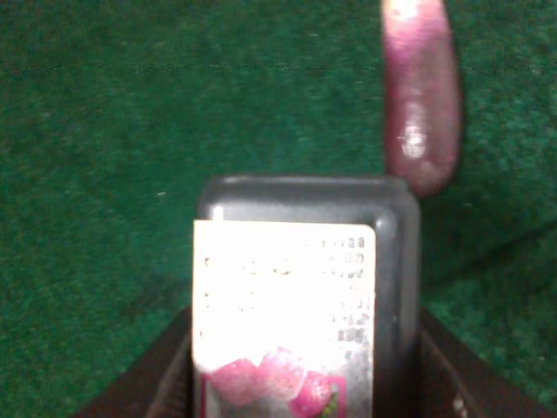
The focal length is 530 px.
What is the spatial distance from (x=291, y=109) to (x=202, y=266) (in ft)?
0.81

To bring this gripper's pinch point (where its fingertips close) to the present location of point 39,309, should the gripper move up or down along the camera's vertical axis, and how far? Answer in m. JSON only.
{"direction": "down", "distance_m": 0.027}

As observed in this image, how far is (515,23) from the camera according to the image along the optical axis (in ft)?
1.13

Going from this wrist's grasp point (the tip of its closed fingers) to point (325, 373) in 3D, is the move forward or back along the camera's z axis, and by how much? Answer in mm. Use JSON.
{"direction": "back", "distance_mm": 34}

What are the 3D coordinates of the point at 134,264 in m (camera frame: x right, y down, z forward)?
(-0.090, 0.031, 0.319)

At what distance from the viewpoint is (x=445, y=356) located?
9.4 centimetres

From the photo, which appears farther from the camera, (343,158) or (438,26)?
(343,158)

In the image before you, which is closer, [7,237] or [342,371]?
[342,371]

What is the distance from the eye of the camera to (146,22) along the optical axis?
1.063ft

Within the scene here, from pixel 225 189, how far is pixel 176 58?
0.26m

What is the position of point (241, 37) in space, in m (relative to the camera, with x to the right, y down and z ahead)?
(-0.026, -0.108, 0.328)

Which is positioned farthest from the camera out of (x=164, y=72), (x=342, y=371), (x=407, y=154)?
(x=164, y=72)

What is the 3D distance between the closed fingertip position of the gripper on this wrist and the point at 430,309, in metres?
0.23

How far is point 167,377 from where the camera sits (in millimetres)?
88

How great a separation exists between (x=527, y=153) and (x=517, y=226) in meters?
0.05

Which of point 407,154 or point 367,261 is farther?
point 407,154

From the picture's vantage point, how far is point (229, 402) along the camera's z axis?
91 millimetres

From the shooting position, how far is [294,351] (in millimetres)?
90

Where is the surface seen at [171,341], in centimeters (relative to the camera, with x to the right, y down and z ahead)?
(-2.1, 2.5, 10.1)

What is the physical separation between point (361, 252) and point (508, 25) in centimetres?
31.4

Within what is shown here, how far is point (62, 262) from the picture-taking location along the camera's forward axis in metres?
0.32

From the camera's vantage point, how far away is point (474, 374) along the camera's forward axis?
89 millimetres

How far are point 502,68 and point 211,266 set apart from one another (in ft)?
1.02

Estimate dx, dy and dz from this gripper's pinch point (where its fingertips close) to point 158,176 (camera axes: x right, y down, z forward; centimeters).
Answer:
(-7.9, -5.2, 19.8)

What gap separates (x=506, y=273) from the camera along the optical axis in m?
0.33

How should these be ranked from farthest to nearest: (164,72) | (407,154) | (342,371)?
(164,72), (407,154), (342,371)

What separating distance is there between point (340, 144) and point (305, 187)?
0.24 metres
